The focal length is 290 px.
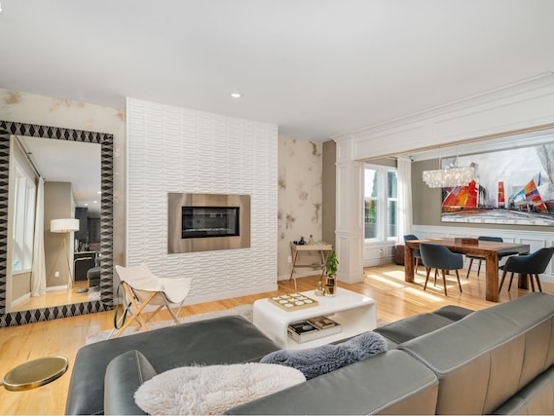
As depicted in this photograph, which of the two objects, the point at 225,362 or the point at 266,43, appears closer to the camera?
the point at 225,362

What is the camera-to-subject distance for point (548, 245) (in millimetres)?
5087

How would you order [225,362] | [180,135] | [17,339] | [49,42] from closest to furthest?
[225,362] < [49,42] < [17,339] < [180,135]

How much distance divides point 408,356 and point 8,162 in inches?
155

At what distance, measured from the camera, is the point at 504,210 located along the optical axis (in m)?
5.62

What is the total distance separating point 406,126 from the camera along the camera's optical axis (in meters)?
4.03

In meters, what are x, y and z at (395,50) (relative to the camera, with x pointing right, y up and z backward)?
(0.95, 1.26, -2.36)

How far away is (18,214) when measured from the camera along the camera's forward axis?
9.91ft

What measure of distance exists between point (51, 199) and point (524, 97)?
5099 mm

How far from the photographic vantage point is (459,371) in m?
0.85

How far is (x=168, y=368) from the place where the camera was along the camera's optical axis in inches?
55.2

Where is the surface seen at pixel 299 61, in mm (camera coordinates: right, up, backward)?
(191, 1263, -2530)

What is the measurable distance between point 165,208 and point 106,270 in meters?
1.01

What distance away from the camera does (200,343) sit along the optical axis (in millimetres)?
1667

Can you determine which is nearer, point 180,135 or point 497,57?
point 497,57

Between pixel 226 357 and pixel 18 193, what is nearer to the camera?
pixel 226 357

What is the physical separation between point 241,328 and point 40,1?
241 centimetres

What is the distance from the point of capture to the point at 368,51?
7.79 feet

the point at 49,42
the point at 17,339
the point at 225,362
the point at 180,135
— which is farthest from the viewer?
the point at 180,135

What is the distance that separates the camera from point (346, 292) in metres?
2.97

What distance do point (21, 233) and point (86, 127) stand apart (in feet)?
4.56

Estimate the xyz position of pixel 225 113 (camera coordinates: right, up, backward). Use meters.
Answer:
(-0.70, 1.27, -3.90)

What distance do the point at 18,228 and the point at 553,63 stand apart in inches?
210
